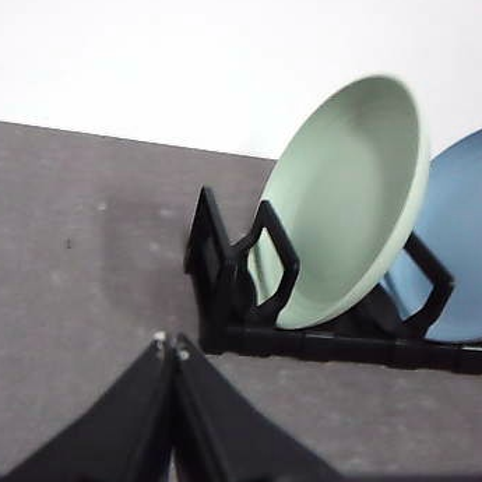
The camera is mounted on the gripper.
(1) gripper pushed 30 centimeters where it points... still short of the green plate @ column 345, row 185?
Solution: yep
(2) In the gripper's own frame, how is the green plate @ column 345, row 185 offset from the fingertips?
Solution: 139 millimeters to the right; 74 millimeters down; 371 millimeters forward
